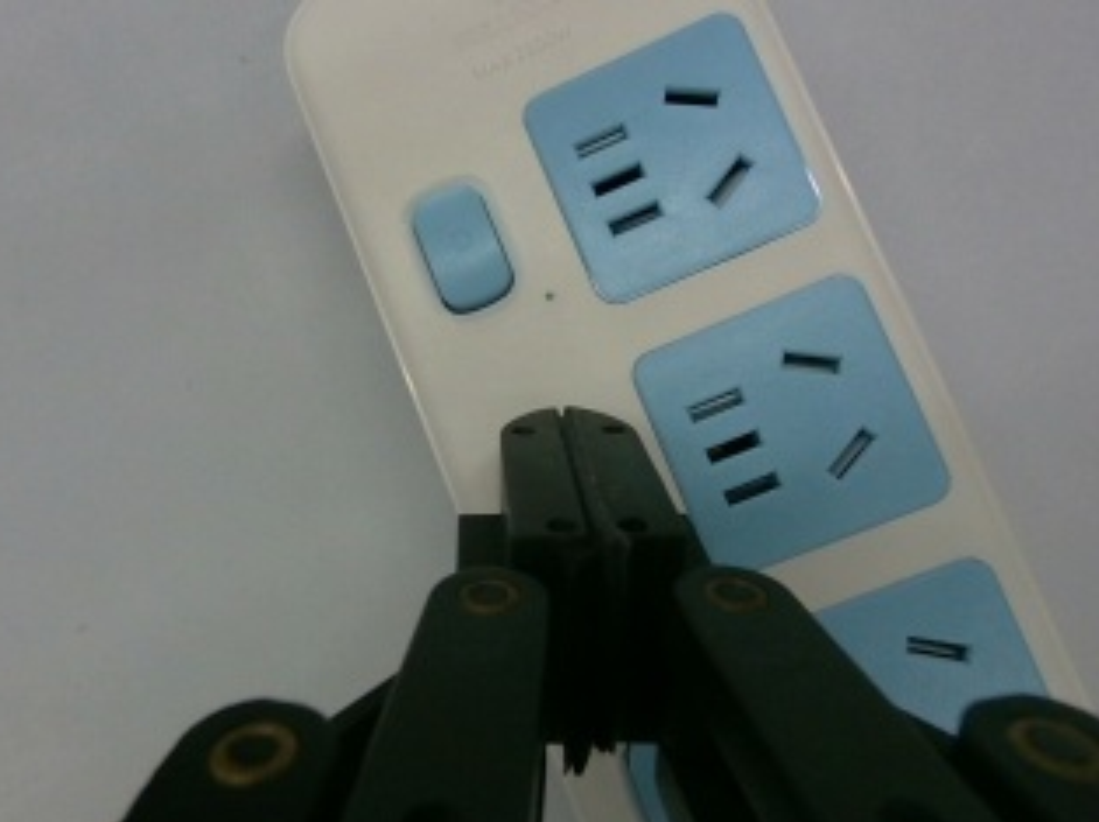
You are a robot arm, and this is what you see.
Operator: Turn this picture upside down. Is the blue rocker switch located at (460, 250) then on the left or right of the power strip located at (666, 264)?
Robot: right
Operator: Always grabbing the rightmost remaining item in view, which of the blue rocker switch located at (460, 250) or the power strip located at (666, 264) gets picked second?
Robot: the blue rocker switch
